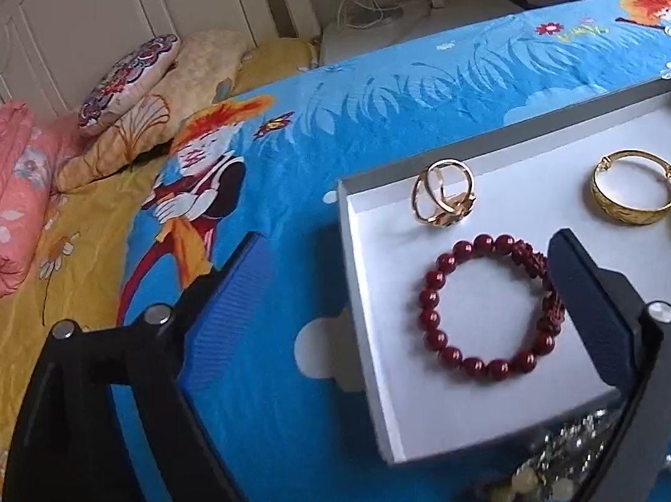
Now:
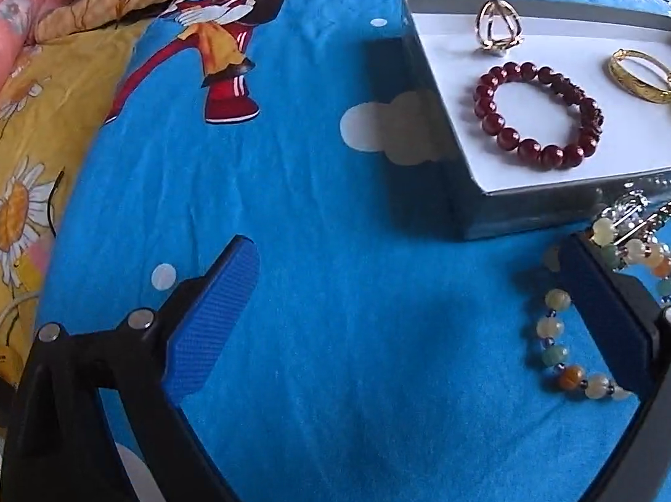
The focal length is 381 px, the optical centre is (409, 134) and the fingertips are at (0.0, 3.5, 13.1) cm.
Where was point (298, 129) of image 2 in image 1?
[259, 355]
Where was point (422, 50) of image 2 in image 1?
[354, 260]
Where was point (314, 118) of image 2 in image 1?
[272, 341]
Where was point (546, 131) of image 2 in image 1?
[498, 332]
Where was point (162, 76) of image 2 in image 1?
[149, 290]
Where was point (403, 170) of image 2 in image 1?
[352, 397]
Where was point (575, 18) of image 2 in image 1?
[542, 133]
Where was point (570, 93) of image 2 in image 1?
[531, 264]
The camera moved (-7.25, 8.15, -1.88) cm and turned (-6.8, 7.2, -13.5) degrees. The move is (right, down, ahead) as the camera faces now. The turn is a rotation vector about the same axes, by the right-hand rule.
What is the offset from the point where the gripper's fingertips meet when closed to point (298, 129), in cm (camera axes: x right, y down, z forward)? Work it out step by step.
Match in image 1: (259, 355)
Lens distortion: too large to triangulate
Depth by eye ≈ 19.3 cm
Right of the camera ≈ -5.8 cm
Down from the camera ≈ -0.3 cm
Offset = (right, down, depth) - fingertips = (-5.8, -0.3, 19.3) - (0.0, 3.5, 13.1) = (-5.8, -3.8, 6.2) cm
If I closed now, would that point be between the fingertips? no
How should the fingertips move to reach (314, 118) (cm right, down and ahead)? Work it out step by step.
Match in image 1: (272, 341)
Lens distortion: too large to triangulate
Depth by eye ≈ 20.0 cm
Right of the camera = (x - centre x) · depth / focal length = (314 - 409) · 20.0 / 381 = -5.0 cm
Down from the camera = (y - centre y) · depth / focal length = (118 - 134) · 20.0 / 381 = -0.8 cm
Offset = (right, down, depth) - fingertips = (-5.0, -0.8, 20.0) - (0.0, 3.5, 13.1) = (-5.0, -4.3, 6.9) cm
If I closed now, would that point be between the fingertips? no
